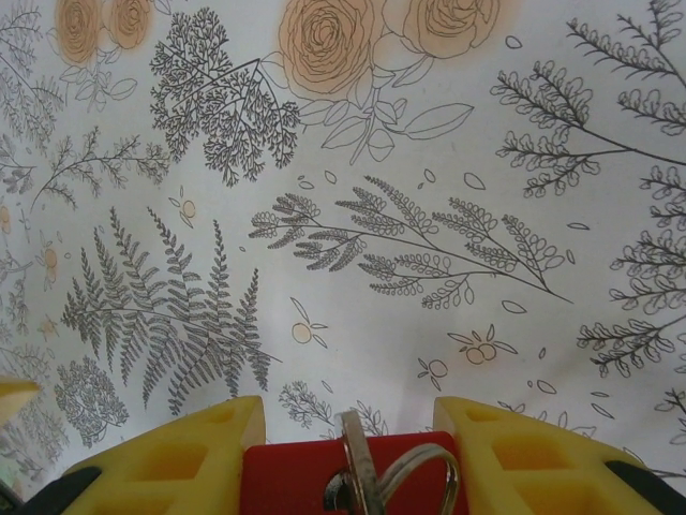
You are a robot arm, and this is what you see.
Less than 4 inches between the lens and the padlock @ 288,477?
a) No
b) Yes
b
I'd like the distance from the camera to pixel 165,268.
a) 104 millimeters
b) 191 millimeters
b
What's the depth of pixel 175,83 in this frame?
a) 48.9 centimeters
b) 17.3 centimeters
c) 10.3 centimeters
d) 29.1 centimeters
b
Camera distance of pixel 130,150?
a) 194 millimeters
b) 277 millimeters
a
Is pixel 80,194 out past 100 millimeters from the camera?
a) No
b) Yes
b
